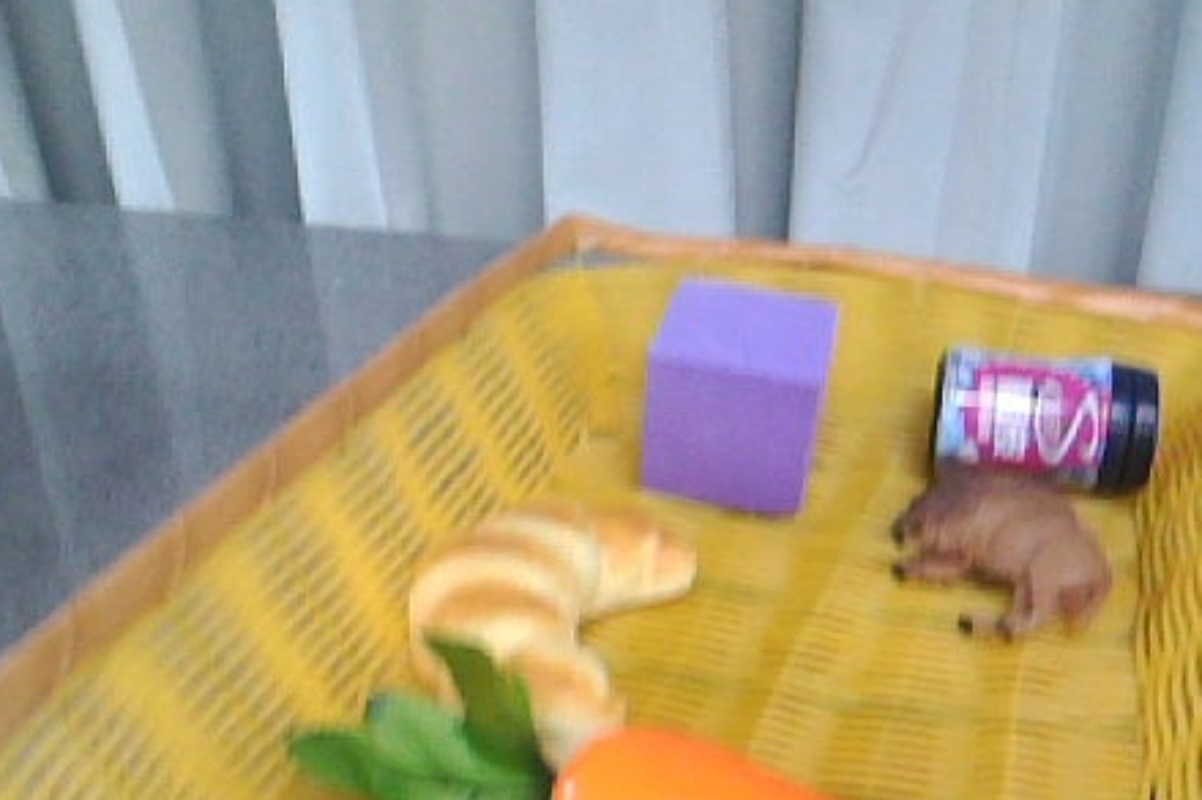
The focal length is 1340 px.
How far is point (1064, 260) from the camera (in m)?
0.722
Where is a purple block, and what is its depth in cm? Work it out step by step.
Position in the image: (741, 356)
Edge pixels: (714, 501), (753, 286)
Size in the image = √((753 − 714)² + (501 − 286)²) = 219 px
True size ≈ 8.0 cm
Depth = focal length × true size ÷ size in the image = 1340 × 8.0 ÷ 219 = 48.9 cm
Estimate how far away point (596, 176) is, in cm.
70.1
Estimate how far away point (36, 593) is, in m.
0.439
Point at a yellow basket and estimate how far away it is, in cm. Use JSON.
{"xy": [1192, 760], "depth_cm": 35.4}
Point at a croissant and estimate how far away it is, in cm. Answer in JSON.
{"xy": [512, 588], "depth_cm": 36.7}
